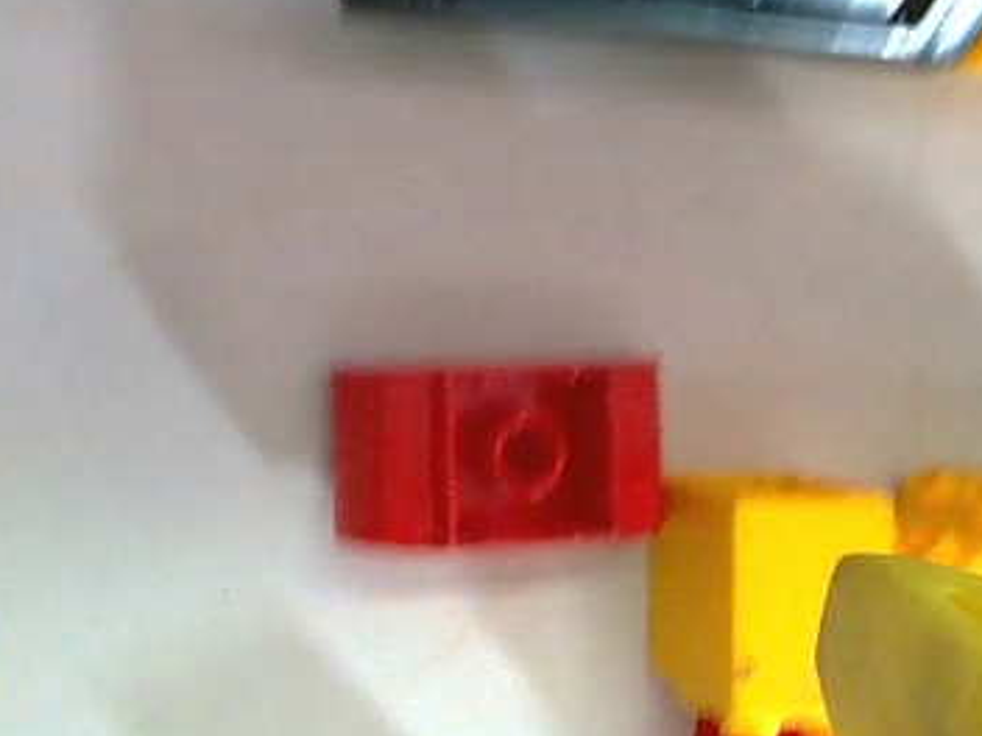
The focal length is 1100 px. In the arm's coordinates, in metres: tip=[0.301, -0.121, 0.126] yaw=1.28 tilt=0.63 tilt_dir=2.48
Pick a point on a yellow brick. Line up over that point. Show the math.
Yellow brick: at (763, 586)
Where the gripper would land: (236, 476)
Error right in the picture ≈ 0.087 m
Error up in the picture ≈ -0.019 m
Picture right, in the arm's axes = (cos(yaw), sin(yaw)) = (cos(1.28), sin(1.28)) = (0.287, 0.958)
Picture up, in the arm's axes = (-sin(yaw), cos(yaw)) = (-0.958, 0.287)
Move = error right * picture right + error up * picture up = 0.087 * (0.287, 0.958) + (-0.019) * (-0.958, 0.287) = (0.043, 0.078) m
Goal = tip + move = (0.301, -0.121) + (0.043, 0.078) = (0.344, -0.043) m
Length of the move = sqrt(0.043^2 + 0.078^2) = 0.089 m
Lined up already (within 0.02 m)? 0.089 >= 0.02, so no
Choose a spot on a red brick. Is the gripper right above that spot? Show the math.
Red brick: at (492, 450)
Where the gripper would land: (236, 476)
Error right in the picture ≈ 0.041 m
Error up in the picture ≈ 0.005 m
Picture right, in the arm's axes = (cos(yaw), sin(yaw)) = (cos(1.28), sin(1.28)) = (0.287, 0.958)
Picture up, in the arm's axes = (-sin(yaw), cos(yaw)) = (-0.958, 0.287)
Move = error right * picture right + error up * picture up = 0.041 * (0.287, 0.958) + 0.005 * (-0.958, 0.287) = (0.007, 0.041) m
Goal = tip + move = (0.301, -0.121) + (0.007, 0.041) = (0.308, -0.080) m
Length of the move = sqrt(0.007^2 + 0.041^2) = 0.042 m
Lined up (within 0.02 m)? 0.042 >= 0.02, so no
